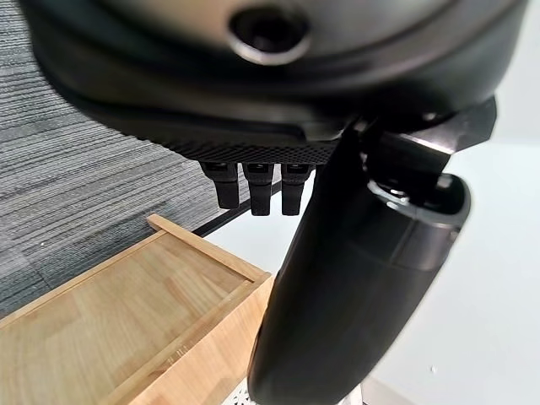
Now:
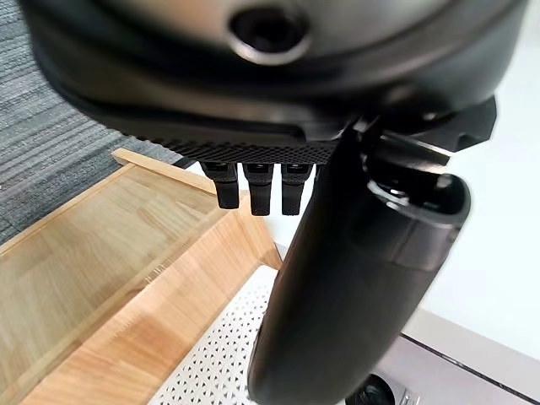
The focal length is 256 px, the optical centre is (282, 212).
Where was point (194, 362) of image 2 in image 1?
out of view
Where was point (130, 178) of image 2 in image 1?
[160, 245]
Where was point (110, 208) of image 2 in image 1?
[140, 276]
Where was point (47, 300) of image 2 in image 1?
[70, 369]
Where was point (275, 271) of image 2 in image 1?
hidden
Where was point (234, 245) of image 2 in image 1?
[252, 325]
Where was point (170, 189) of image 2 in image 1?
[197, 263]
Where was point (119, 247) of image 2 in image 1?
[144, 319]
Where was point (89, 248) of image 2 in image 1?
[116, 317]
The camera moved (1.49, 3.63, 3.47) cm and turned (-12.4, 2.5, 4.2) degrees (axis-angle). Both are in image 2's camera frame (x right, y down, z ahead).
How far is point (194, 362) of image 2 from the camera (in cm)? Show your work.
Match in image 1: out of view, so can't triangulate
Depth by eye ≈ 33.2 cm
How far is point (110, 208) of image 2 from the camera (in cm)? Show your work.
Match in image 1: (140, 276)
Lens distortion: small
With the camera's turn undone = (140, 276) rotated by (12.4, -2.5, -4.2) degrees = (133, 231)
Shift in x = 133 − 110 = 23 px
Pixels from centre = 133 − 282 = -149 px
Depth = (focal length × move right − pixels from centre × move ahead) ÷ shift = (256 × 1.49 − (-149) × 3.47) ÷ 23 = (381.44 − (-517.03)) ÷ 23 = 898.47 ÷ 23 = 39.1 cm
